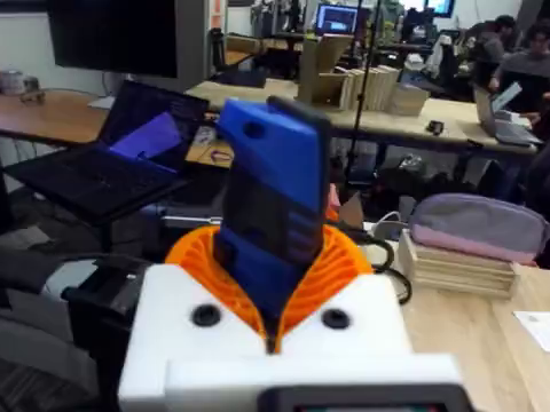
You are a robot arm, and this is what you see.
**Question:** In three-dimensional space, how far apart are the surface at (507,319) and the surface at (59,81)?
A) 2.39 m
B) 3.45 m
**Answer:** A)

**Question:** Estimate how far from the lens the surface at (97,44) is.
A) 0.50 m
B) 0.77 m
C) 1.80 m
D) 1.18 m
**Answer:** C)

**Question:** Estimate the camera's range to the surface at (385,174).
A) 11.76 m
B) 2.73 m
C) 24.42 m
D) 5.66 m
**Answer:** B)

**Question:** Who's closer to the camera, the surface at (507,319) or the surface at (387,95)?
A) the surface at (387,95)
B) the surface at (507,319)
**Answer:** B)

